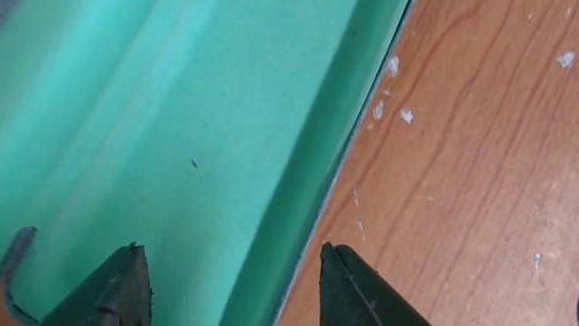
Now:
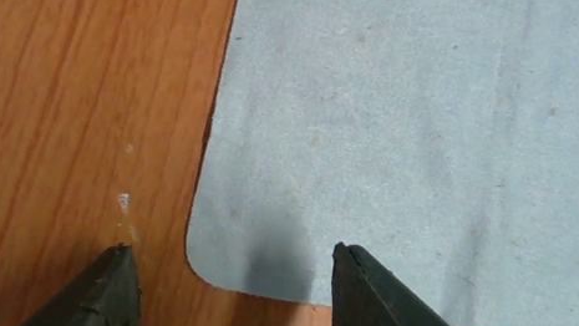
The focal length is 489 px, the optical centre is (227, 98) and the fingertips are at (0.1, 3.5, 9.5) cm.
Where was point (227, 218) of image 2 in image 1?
out of view
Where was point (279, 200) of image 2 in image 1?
out of view
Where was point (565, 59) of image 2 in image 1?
out of view
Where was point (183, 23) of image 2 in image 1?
out of view
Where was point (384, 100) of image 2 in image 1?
out of view
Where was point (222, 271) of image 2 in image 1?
out of view
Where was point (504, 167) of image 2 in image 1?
out of view
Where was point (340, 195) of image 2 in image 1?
out of view
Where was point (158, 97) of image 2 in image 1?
[565, 195]
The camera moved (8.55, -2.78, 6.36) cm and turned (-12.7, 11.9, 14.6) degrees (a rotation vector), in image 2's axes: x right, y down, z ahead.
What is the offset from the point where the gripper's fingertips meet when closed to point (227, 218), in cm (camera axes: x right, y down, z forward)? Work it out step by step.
Match in image 1: out of view, so can't triangulate
Estimated depth ≈ 10.3 cm
Right of the camera = (x - centre x) · depth / focal length = (227 - 227) · 10.3 / 489 = 0.0 cm
Down from the camera = (y - centre y) · depth / focal length = (218 - 98) · 10.3 / 489 = 2.5 cm
From the fingertips = (right, down, depth) - fingertips = (0.0, 2.5, 10.3) - (0.1, 3.5, 9.5) = (-0.1, -1.0, 0.8) cm
Would the fingertips close on that exact spot? maybe
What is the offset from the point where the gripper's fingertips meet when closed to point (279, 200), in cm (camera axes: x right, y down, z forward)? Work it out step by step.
Match in image 1: out of view, so can't triangulate
Estimated depth ≈ 10.5 cm
Right of the camera = (x - centre x) · depth / focal length = (279 - 227) · 10.5 / 489 = 1.1 cm
Down from the camera = (y - centre y) · depth / focal length = (200 - 98) · 10.5 / 489 = 2.2 cm
From the fingertips = (right, down, depth) - fingertips = (1.1, 2.2, 10.5) - (0.1, 3.5, 9.5) = (1.0, -1.3, 1.0) cm
Would the fingertips close on that exact spot? maybe
